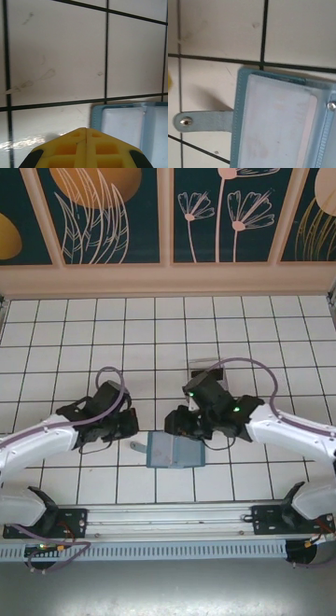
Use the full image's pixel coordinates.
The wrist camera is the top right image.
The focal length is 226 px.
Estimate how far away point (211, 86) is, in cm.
22.0
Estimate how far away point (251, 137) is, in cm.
19.3
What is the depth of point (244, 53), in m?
0.19
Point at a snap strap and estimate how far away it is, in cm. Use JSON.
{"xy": [203, 121], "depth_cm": 20.9}
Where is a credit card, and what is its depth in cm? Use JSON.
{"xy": [274, 126], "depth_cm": 17.4}
